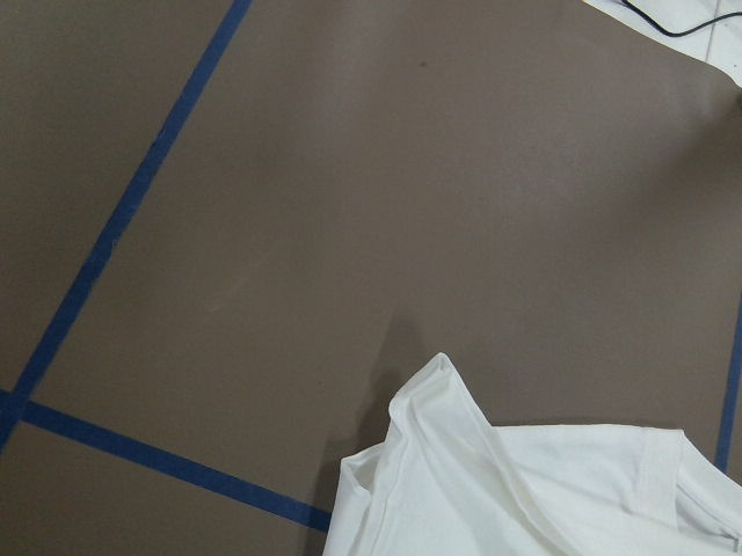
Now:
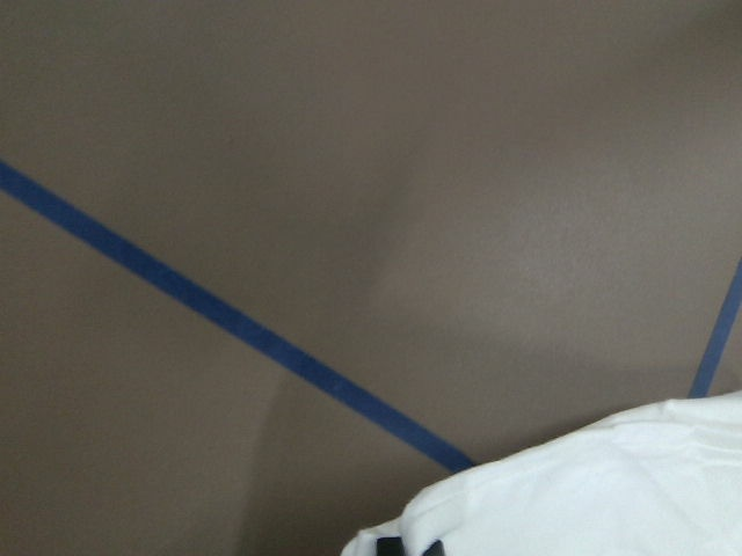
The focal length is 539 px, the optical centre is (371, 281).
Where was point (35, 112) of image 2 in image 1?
[170, 396]
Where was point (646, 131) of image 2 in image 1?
[637, 289]
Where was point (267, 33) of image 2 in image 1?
[333, 282]
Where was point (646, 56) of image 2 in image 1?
[626, 224]
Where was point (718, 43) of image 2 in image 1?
[679, 197]
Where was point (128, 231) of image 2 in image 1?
[260, 479]
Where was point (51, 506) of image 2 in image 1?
out of view
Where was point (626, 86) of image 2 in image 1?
[615, 254]
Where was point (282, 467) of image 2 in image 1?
out of view
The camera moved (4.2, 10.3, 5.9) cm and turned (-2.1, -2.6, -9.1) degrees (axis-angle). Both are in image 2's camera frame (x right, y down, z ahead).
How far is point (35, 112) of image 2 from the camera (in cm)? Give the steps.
Match in image 1: (170, 396)
Lens distortion: small
Without the rotation = (170, 396) rotated by (2.1, 2.6, 9.1) degrees = (185, 343)
Shift in y = 343 - 112 = 231 px
Pixels from centre = 343 - 281 = 62 px
Depth = (focal length * move down - pixels from centre * move ahead) / shift = (539 * 10.3 - 62 * 5.9) / 231 = (5551.7 - 365.8) / 231 = 5185.9 / 231 = 22.4 cm
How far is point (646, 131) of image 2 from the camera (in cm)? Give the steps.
Match in image 1: (637, 289)
Lens distortion: small
Without the rotation = (637, 289) rotated by (2.1, 2.6, 9.1) degrees = (664, 314)
Shift in y = 314 - 131 = 183 px
Pixels from centre = 314 - 281 = 33 px
Depth = (focal length * move down - pixels from centre * move ahead) / shift = (539 * 10.3 - 33 * 5.9) / 183 = (5551.7 - 194.7) / 183 = 5357 / 183 = 29.3 cm
